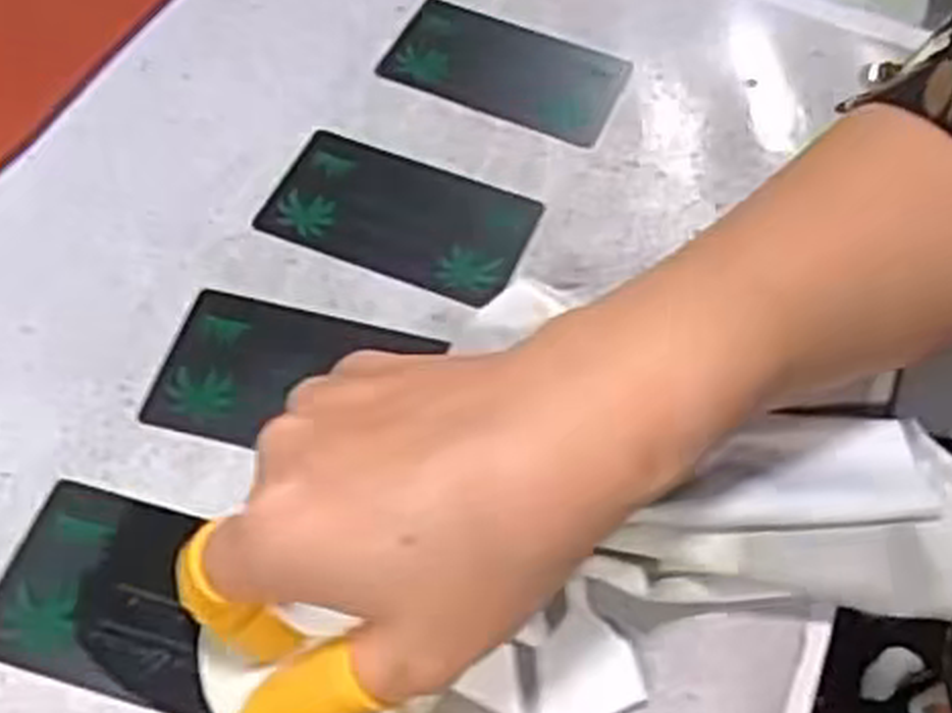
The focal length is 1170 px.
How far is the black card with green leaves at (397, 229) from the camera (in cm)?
39.1
